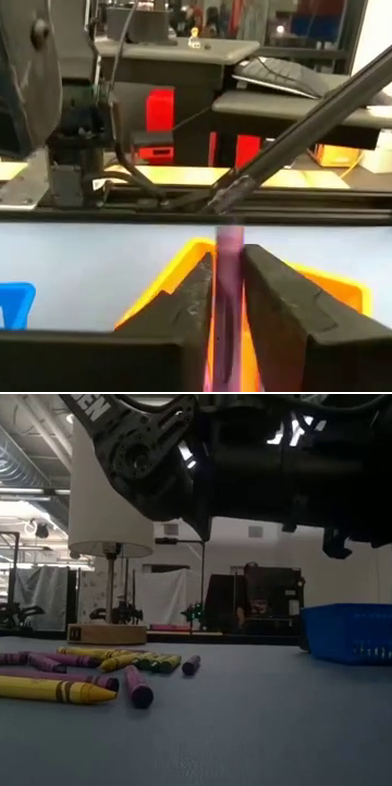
- What's the range from the camera to the purple crayon at [229, 285]?
Options: 4.0 inches | 7.2 inches
- 4.0 inches
- need distance the purple crayon at [229, 285] to the spot at pixel [124, 294]
Options: 6.9 inches | 3.3 inches | 1.6 inches
- 6.9 inches
- How much is the distance from the spot at pixel [136, 51] to the spot at pixel [17, 296]?
Options: 22.0 inches | 10.4 inches | 4.9 inches | 46.5 inches
- 22.0 inches
- What margin of depth does the spot at pixel [136, 51] have over the spot at pixel [124, 294]?
Options: 22.9 inches | 15.2 inches | 34.5 inches | 10.1 inches
- 15.2 inches
